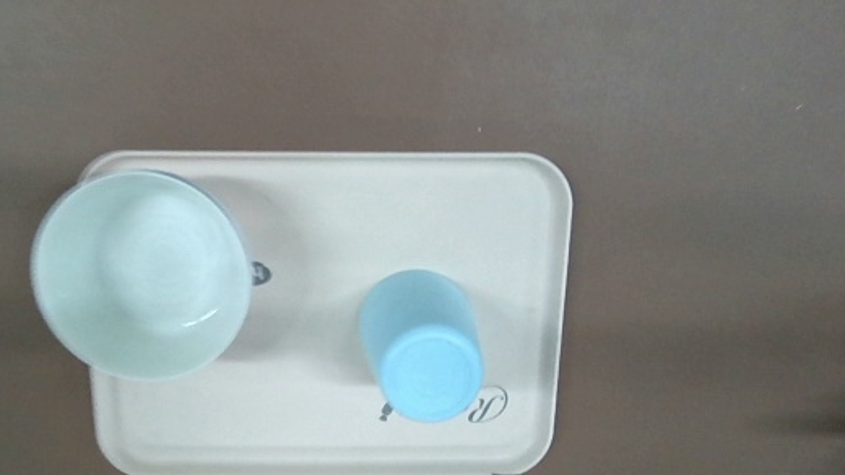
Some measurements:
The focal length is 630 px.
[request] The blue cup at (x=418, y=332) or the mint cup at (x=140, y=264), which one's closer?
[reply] The blue cup.
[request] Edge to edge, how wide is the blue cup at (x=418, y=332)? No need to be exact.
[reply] About 61mm.
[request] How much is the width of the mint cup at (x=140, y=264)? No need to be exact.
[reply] About 122mm.
